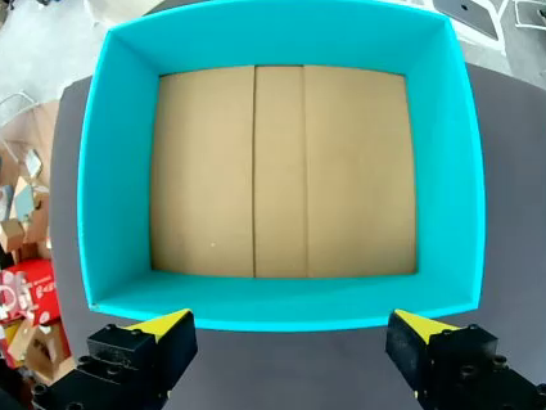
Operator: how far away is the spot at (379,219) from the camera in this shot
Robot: About 0.322 m from the camera.
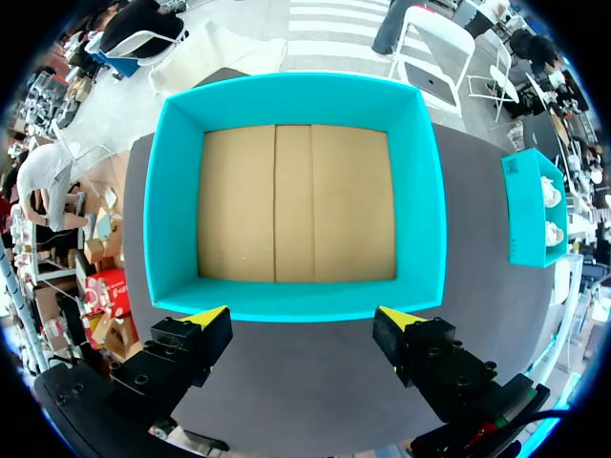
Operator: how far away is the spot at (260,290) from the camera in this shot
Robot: About 0.286 m from the camera.
